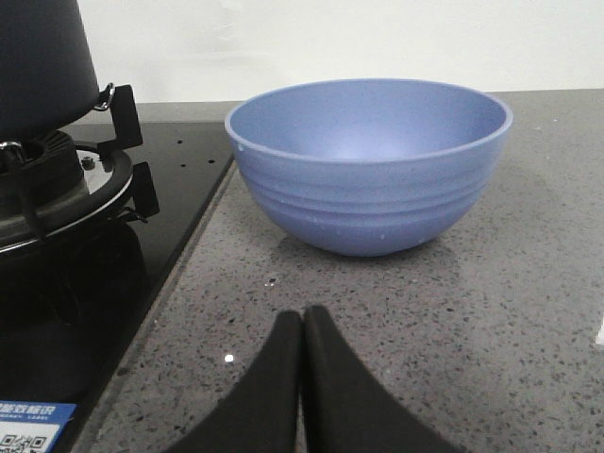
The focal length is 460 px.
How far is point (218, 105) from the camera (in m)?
0.564
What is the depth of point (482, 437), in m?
0.160
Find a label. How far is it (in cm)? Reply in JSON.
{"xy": [29, 419], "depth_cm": 16.6}
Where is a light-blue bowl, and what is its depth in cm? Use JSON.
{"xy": [368, 160], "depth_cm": 19.2}
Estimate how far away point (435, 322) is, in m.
0.210
